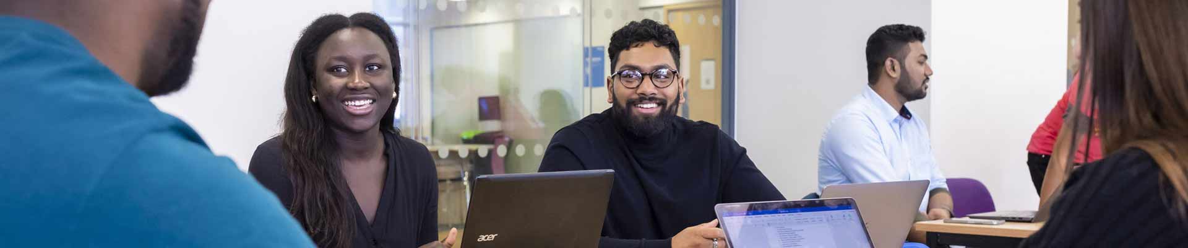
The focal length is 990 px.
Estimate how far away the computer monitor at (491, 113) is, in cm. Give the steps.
Opposite edges: (489, 95), (490, 131)
Actual size ≈ 16.3 cm
Size in the image = sqrt((490 - 489)^2 + (131 - 95)^2) = 36 px
Depth = focal length * actual size / size in the image = 990 * 16.3 / 36 = 448.2 cm
